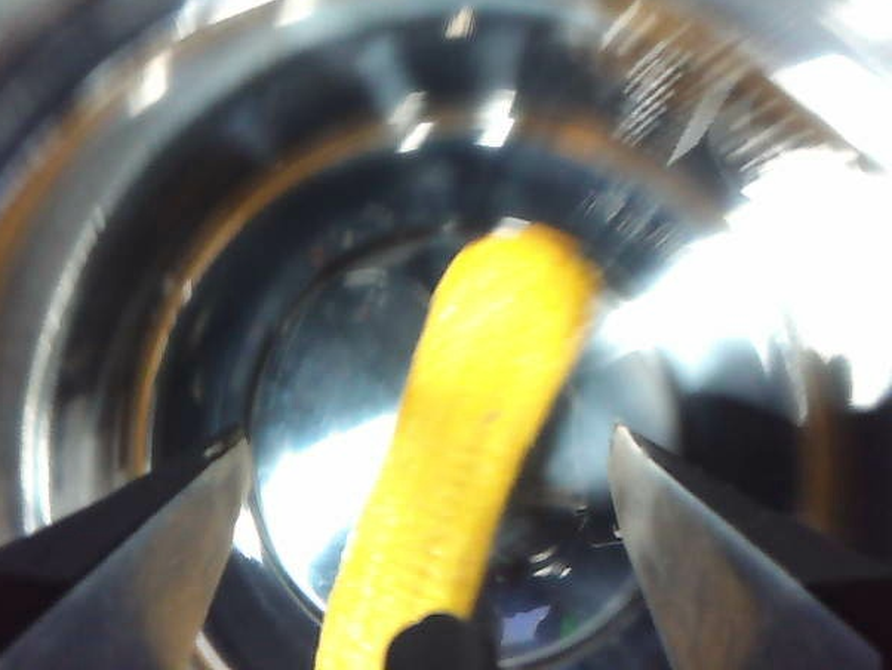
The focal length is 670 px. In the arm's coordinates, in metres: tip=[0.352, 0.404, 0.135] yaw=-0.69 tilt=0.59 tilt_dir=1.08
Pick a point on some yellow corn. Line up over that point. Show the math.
Yellow corn: pixel (470, 405)
Where the gripper would land: (440, 442)
Gap right in the picture ~ 0.007 m
Gap up in the picture ~ 0.009 m
Picture right, in the arm's axes = (cos(yaw), sin(yaw)) = (cos(-0.69), sin(-0.69)) = (0.771, -0.637)
Picture up, in the arm's axes = (-sin(yaw), cos(yaw)) = (0.637, 0.771)
Move = gap right * picture right + gap up * picture up = 0.007 * (0.771, -0.637) + 0.009 * (0.637, 0.771) = (0.011, 0.002) m
Goal = tip + move = (0.352, 0.404) + (0.011, 0.002) = (0.363, 0.406) m
Distance to move = sqrt(0.011**2 + 0.002**2) = 0.011 m
Lined up before moving (within 0.02 m)? 0.011 < 0.02, so yes
